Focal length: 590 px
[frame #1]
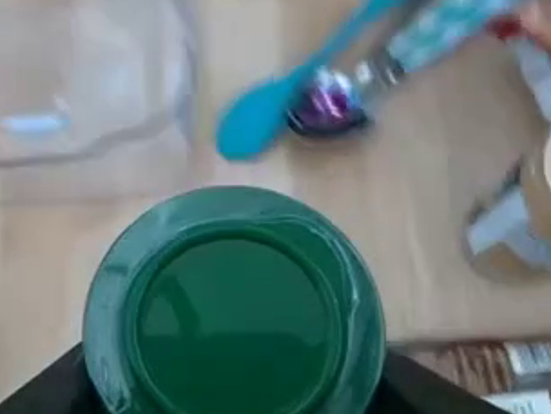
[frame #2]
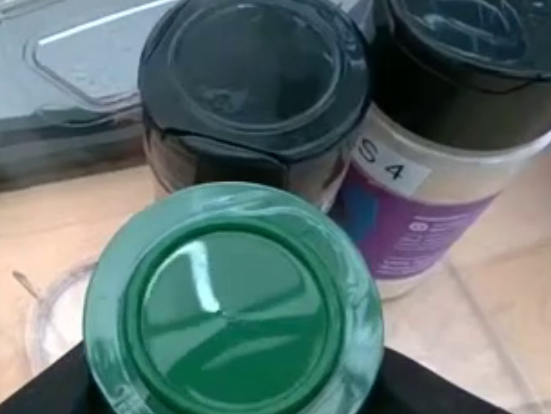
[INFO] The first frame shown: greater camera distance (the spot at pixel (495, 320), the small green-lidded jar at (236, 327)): the spot at pixel (495, 320)
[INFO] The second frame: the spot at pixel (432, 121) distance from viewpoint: 11.2 cm
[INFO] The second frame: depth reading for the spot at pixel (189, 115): 9.8 cm
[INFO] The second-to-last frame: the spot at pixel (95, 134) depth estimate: 37.6 cm
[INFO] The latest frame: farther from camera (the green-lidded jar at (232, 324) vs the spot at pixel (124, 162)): the spot at pixel (124, 162)
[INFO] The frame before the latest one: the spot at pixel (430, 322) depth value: 34.4 cm
